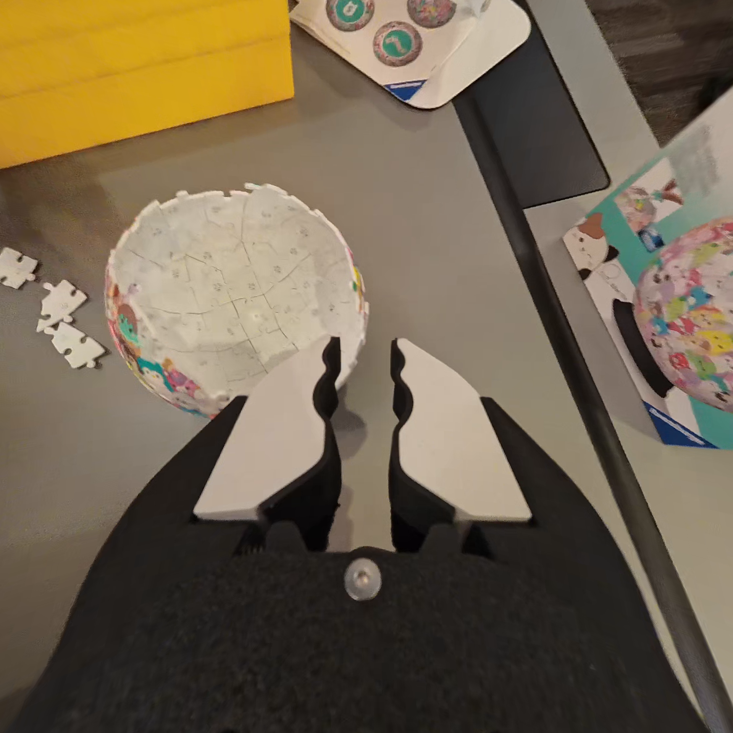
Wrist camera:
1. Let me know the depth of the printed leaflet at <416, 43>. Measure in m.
0.288
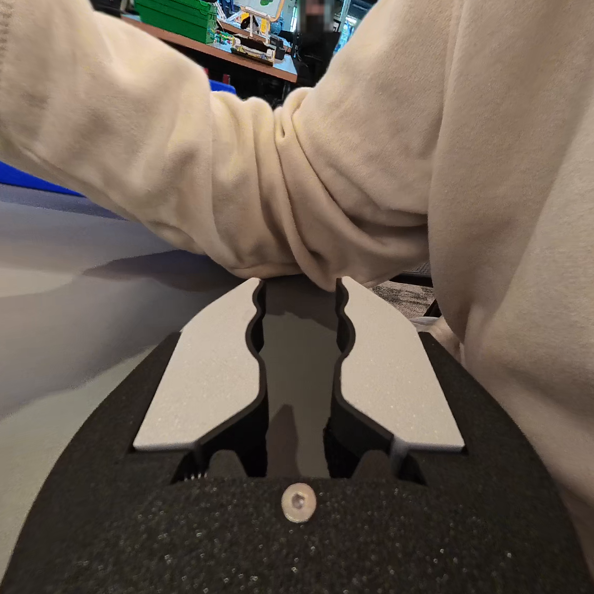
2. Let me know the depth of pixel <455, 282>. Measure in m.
0.213
